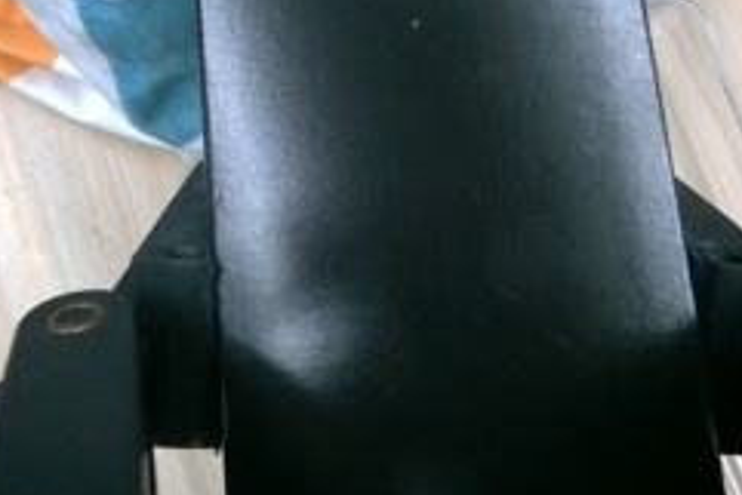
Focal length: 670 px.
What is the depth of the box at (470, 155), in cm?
7.7
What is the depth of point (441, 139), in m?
0.076
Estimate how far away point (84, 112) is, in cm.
22.7
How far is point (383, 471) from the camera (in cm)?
6.9
